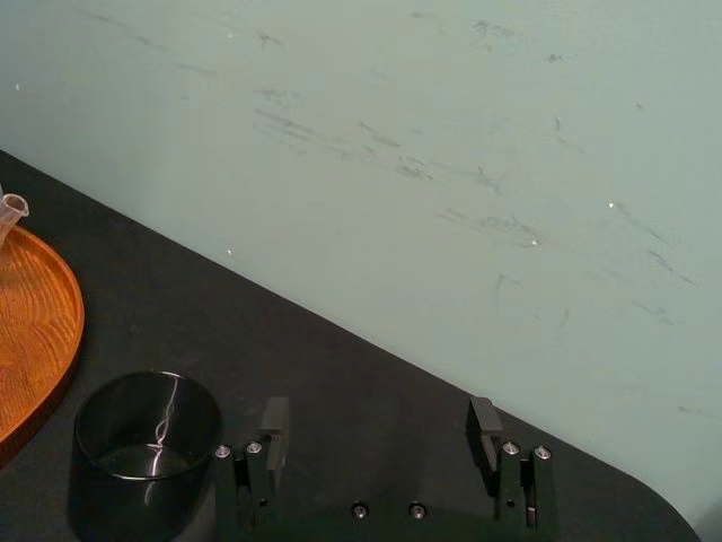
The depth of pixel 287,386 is 0.360 m.
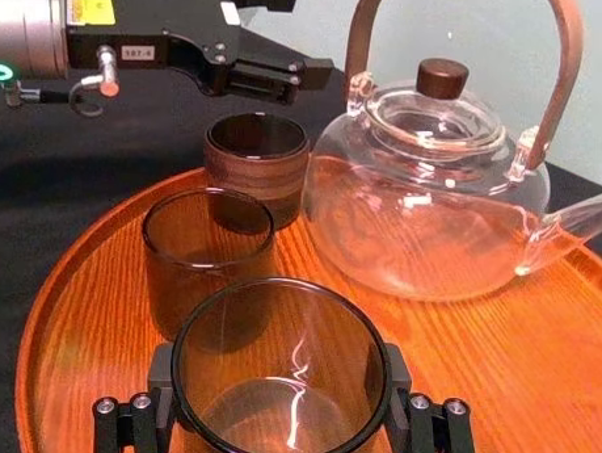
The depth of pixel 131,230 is 0.342 m.
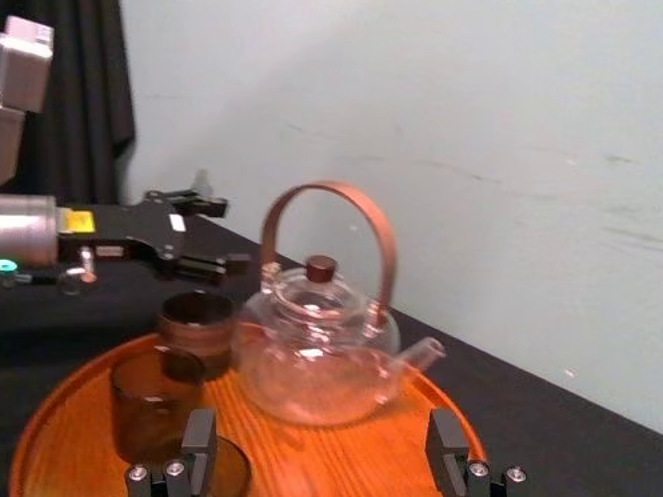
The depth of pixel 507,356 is 0.586 m.
